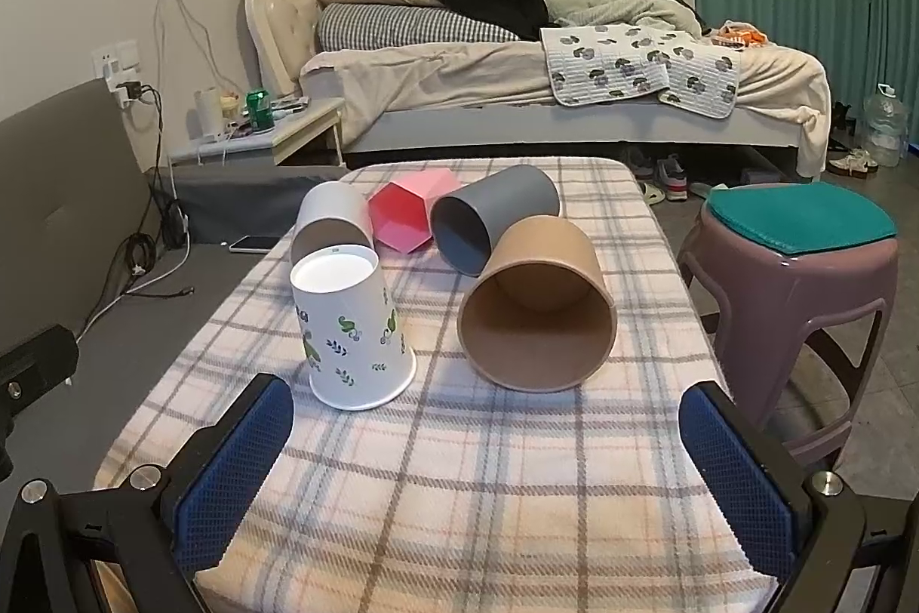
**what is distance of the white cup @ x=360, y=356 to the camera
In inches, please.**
The depth is 9.9 inches.

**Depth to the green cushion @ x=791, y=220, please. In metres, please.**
0.524 metres from the camera.

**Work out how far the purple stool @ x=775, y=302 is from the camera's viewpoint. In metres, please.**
The depth is 0.475 metres.

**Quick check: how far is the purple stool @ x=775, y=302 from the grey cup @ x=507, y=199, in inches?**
Looks like 14.0 inches.

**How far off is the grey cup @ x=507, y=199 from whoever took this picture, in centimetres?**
Close to 37.7 centimetres.

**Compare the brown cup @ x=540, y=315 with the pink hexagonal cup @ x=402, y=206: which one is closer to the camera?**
The brown cup sits closer.

